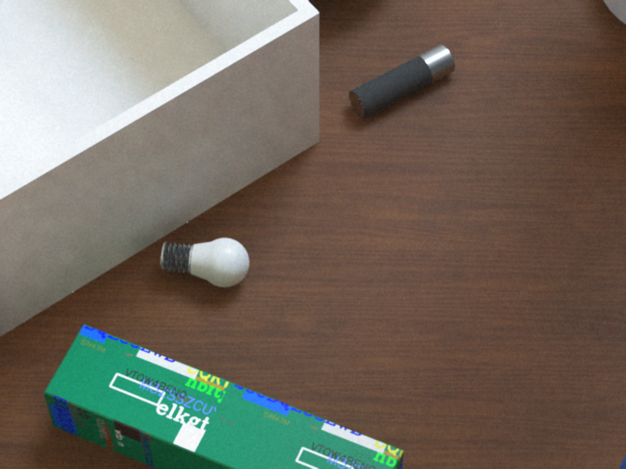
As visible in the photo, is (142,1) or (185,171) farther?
(142,1)

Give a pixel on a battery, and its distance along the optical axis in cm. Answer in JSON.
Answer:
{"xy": [401, 81], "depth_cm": 108.5}

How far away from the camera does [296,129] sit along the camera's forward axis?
1.055 m

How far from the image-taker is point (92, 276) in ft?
3.378

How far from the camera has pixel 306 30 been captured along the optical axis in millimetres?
986

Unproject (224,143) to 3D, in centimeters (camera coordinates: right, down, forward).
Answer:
(-4.9, -5.1, 101.7)

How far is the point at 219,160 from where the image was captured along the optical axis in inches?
40.41

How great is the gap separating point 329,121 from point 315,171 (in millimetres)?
37

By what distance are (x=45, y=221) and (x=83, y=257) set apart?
5.5cm

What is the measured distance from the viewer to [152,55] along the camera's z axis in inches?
43.85

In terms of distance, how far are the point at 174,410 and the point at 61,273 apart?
4.55 inches

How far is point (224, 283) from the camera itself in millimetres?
1015

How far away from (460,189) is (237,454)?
0.753 ft

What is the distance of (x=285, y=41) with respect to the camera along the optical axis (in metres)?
0.981

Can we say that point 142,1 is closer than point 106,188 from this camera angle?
No

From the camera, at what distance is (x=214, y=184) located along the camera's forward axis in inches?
41.04

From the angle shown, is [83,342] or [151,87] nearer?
[83,342]

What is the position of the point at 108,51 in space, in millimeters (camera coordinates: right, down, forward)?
(-125, -112, 1115)
